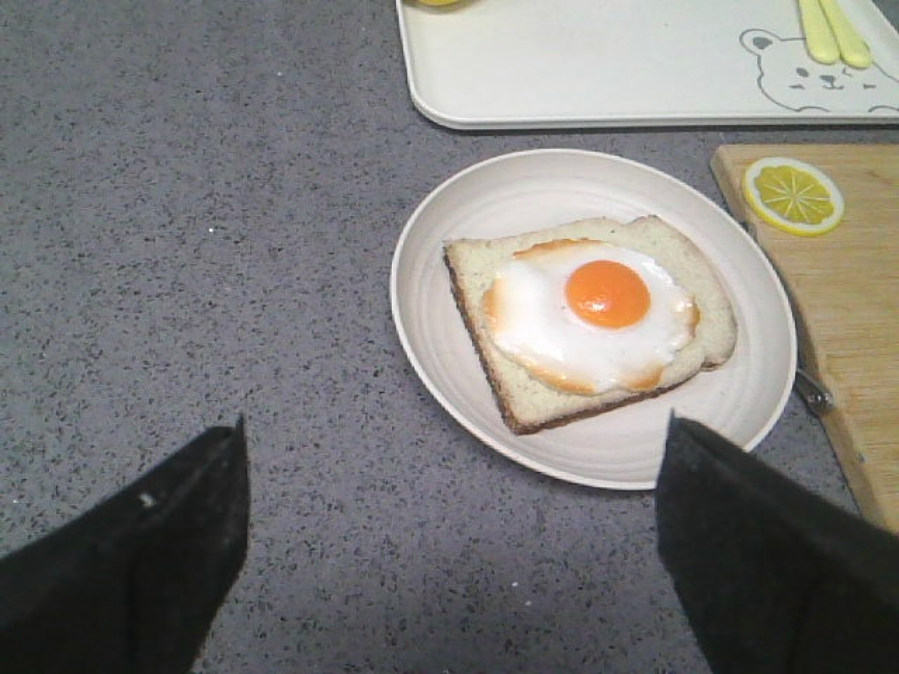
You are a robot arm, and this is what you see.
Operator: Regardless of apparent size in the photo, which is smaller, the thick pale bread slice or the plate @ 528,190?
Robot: thick pale bread slice
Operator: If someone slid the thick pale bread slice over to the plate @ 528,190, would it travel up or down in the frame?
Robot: up
